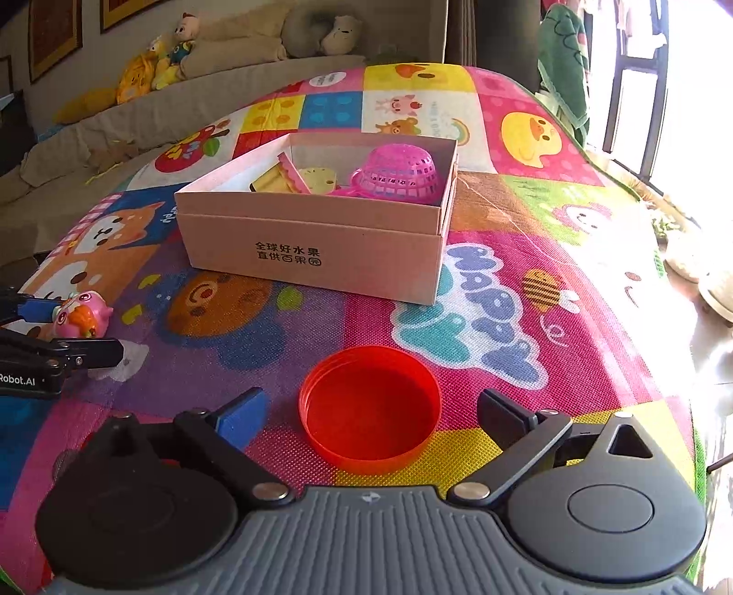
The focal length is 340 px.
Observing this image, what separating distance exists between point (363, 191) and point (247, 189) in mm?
128

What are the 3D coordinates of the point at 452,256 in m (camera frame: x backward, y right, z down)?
(-0.270, 0.066, -0.042)

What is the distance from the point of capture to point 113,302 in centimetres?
23.2

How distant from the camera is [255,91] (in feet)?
3.49

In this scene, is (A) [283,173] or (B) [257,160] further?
(B) [257,160]

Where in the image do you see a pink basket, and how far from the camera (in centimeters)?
(399, 174), 25.4 centimeters

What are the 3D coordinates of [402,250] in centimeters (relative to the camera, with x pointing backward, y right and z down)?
(-20.0, 1.8, -3.5)

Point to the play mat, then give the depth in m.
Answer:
(504, 293), 0.233 m

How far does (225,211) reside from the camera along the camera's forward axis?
8.57 inches

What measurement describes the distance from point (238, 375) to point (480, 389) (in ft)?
0.43

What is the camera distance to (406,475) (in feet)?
0.42

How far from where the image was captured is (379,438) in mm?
133

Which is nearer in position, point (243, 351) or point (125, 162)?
point (243, 351)

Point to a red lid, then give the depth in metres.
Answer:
[371,408], 0.143 metres

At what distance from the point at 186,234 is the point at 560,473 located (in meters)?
0.28

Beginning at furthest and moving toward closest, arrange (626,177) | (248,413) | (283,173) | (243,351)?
(626,177)
(283,173)
(243,351)
(248,413)

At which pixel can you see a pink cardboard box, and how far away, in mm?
(321,247), 214 mm

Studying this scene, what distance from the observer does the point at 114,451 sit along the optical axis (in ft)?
0.21

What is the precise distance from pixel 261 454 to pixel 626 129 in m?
3.39

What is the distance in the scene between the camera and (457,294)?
0.767ft

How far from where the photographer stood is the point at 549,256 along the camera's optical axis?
0.905 ft
